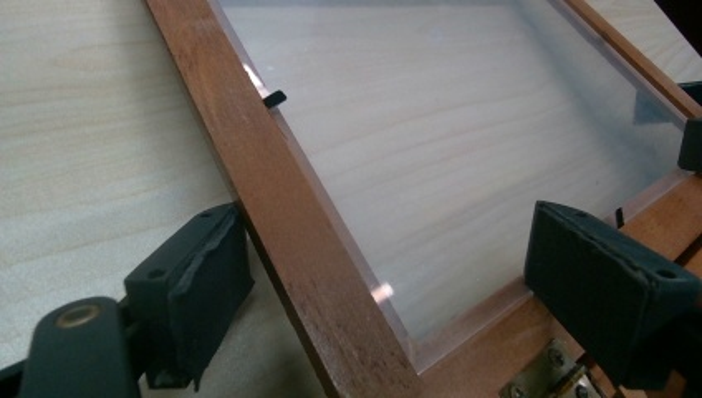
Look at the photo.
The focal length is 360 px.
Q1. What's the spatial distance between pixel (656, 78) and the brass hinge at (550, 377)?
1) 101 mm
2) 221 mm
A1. 2

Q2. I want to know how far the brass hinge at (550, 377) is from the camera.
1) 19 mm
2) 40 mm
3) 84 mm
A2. 3

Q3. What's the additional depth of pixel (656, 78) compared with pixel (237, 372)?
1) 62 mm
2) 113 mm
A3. 2

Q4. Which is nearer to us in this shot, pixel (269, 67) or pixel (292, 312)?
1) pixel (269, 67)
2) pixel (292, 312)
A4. 2

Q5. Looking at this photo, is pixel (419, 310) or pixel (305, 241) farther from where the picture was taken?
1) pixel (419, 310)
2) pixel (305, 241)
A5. 1

